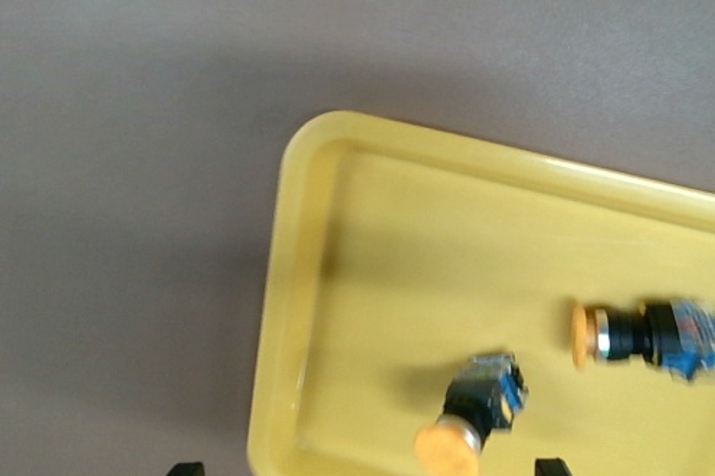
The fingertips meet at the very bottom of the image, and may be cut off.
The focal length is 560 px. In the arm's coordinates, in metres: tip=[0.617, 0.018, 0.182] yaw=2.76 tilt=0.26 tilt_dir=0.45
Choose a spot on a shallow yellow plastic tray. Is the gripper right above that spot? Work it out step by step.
Shallow yellow plastic tray: at (430, 249)
Going straight down, the gripper lands at: (440, 273)
Gap right in the image ≈ -0.006 m
Gap up in the image ≈ 0.015 m
Image right, in the arm's axes = (cos(yaw), sin(yaw)) = (cos(2.76), sin(2.76)) = (-0.928, 0.372)
Image up, in the arm's axes = (-sin(yaw), cos(yaw)) = (-0.372, -0.928)
Move = gap right * image right + gap up * image up = -0.006 * (-0.928, 0.372) + 0.015 * (-0.372, -0.928) = (0.000, -0.016) m
Target = tip + move = (0.617, 0.018) + (0.000, -0.016) = (0.617, 0.002) m
Length of the move = sqrt(0.000^2 + (-0.016)^2) = 0.016 m
Lined up (within 0.02 m)? 0.016 < 0.02, so yes
